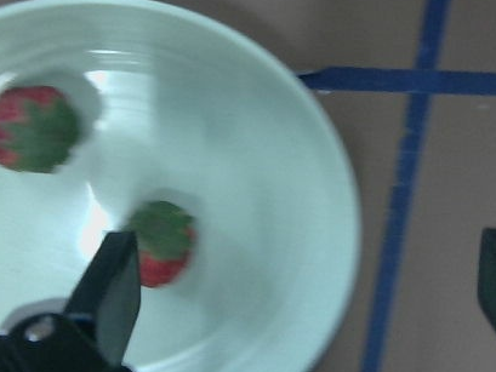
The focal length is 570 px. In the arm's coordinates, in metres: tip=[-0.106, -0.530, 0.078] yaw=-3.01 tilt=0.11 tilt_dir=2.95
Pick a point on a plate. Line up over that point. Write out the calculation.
Plate: pixel (201, 125)
Where the gripper would land: (282, 166)
Error right in the image: about -0.031 m
Error up in the image: about 0.016 m
Image right, in the arm's axes = (cos(yaw), sin(yaw)) = (cos(-3.01), sin(-3.01)) = (-0.991, -0.131)
Image up, in the arm's axes = (-sin(yaw), cos(yaw)) = (0.131, -0.991)
Move = error right * image right + error up * image up = -0.031 * (-0.991, -0.131) + 0.016 * (0.131, -0.991) = (0.033, -0.012) m
Target = tip + move = (-0.106, -0.530) + (0.033, -0.012) = (-0.073, -0.542) m
Distance to move = sqrt(0.033^2 + (-0.012)^2) = 0.035 m
Lined up before moving (within 0.02 m)? 0.035 >= 0.02, so no
